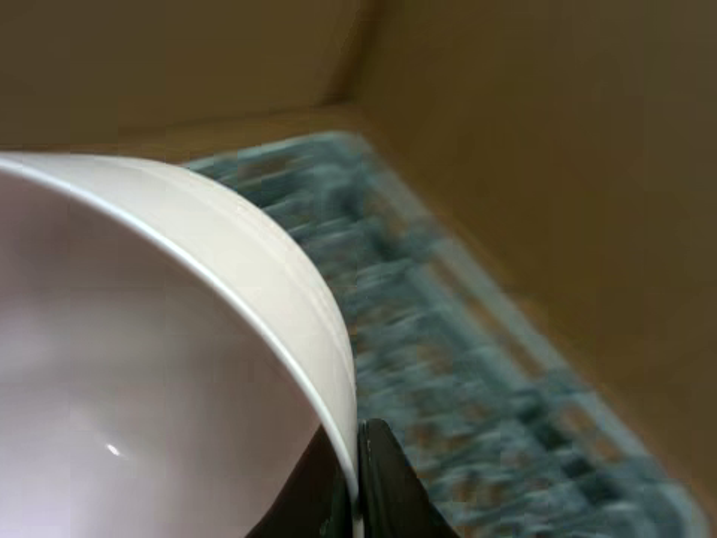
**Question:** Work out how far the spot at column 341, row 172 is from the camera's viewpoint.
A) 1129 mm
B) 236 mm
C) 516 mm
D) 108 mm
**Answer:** C

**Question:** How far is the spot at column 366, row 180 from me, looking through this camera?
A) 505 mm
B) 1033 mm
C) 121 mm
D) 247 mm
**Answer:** A

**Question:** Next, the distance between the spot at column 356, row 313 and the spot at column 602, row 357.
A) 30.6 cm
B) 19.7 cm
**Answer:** A

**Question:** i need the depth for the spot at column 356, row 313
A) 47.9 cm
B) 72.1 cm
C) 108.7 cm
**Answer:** A

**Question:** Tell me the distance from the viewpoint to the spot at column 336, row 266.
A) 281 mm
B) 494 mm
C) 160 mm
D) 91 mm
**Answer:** B

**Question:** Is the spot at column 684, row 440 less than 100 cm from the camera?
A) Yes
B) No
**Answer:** A

